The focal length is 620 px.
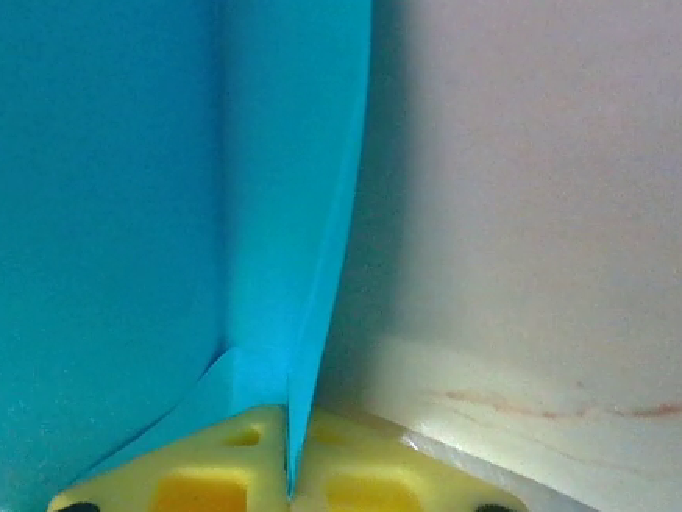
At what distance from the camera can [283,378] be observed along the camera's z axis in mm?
90

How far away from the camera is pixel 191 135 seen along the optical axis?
0.077 m

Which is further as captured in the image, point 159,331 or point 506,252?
point 159,331

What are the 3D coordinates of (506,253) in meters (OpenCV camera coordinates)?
(0.016, 0.000, 0.062)

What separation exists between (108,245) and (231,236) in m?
0.017

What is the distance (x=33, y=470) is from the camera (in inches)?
3.75

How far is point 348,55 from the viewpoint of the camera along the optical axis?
0.197 feet

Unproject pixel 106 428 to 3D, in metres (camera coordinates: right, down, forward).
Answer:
(-0.038, 0.028, 0.097)

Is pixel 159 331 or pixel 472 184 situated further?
pixel 159 331

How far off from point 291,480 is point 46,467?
0.164 ft

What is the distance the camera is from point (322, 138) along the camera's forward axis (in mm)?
67

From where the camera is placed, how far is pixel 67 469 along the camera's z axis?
0.098 metres

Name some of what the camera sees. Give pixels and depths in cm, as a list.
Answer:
- paper plane (19, 155): 7.3 cm

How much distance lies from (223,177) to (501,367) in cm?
4.2

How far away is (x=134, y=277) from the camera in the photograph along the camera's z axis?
0.085 m

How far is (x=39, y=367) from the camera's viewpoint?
3.45 inches

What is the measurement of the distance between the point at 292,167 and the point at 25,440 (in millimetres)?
62

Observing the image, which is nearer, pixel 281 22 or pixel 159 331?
pixel 281 22
